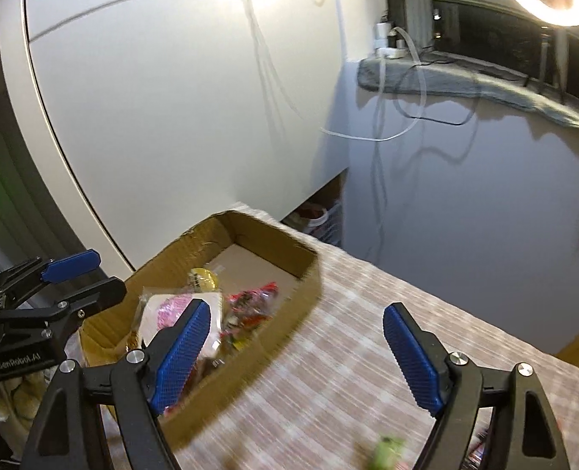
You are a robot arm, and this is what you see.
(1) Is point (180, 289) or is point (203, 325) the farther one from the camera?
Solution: Point (180, 289) is the more distant one.
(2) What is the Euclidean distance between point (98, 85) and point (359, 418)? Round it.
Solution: It's about 47 cm.
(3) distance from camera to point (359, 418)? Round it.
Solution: Somewhere near 19 cm.
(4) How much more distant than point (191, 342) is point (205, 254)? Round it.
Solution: by 26 cm
